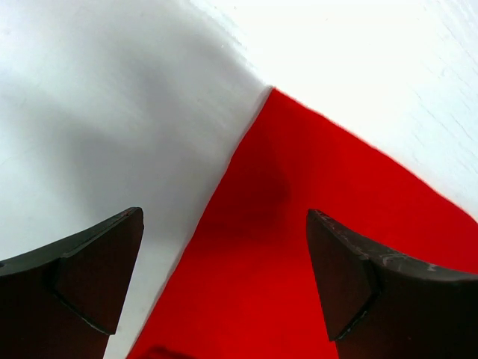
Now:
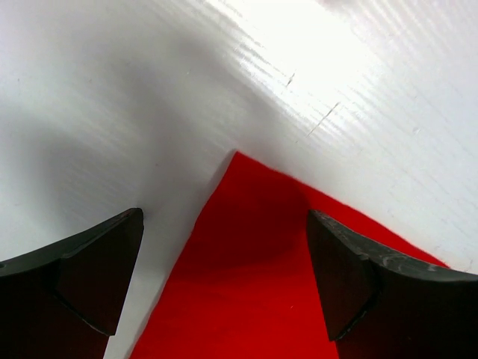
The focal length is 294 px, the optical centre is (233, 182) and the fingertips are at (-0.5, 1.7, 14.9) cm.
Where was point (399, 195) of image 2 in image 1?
[424, 139]
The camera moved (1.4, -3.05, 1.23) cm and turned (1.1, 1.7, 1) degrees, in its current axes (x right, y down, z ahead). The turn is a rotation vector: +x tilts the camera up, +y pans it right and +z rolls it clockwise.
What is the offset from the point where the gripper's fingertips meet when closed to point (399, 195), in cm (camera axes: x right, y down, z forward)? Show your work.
Match in image 1: (424, 139)
Lens distortion: small
Corrected for the turn = (424, 139) rotated by (-1.1, -1.7, -1) degrees = (411, 142)
Parallax in y = 142 − 195 = -53 px
Pixels from centre = 142 − 182 = -40 px
Depth = (focal length × move down − pixels from centre × move ahead) ÷ parallax = (294 × (-3.05) − (-40) × 1.23) ÷ (-53) = (-896.7 − (-49.2)) ÷ (-53) = -847.5 ÷ (-53) = 16.0 cm
Right of the camera ≈ 9.2 cm
Down from the camera ≈ 0.7 cm
From the fingertips = (right, down, depth) − fingertips = (9.2, 0.7, 16.0) − (-0.5, 1.7, 14.9) = (9.7, -1.0, 1.1) cm
Is that point where the fingertips would close? no
